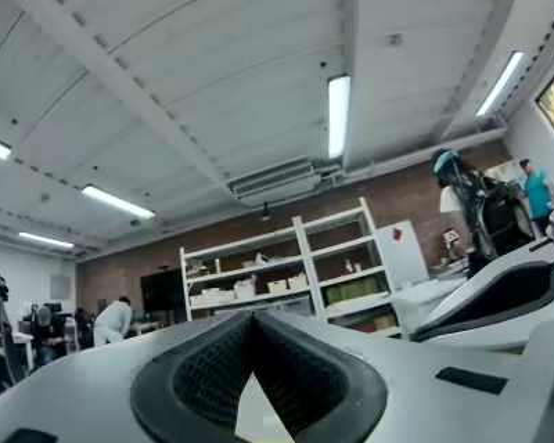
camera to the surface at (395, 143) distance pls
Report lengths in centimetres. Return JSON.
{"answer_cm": 330.5}
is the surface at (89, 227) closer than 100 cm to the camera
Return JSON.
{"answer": false}
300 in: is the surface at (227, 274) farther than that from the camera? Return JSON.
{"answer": false}
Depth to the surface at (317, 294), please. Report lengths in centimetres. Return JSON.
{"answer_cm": 272.1}
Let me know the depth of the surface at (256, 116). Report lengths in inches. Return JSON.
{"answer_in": 84.7}
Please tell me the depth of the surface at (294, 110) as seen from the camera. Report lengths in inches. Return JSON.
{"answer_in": 86.4}
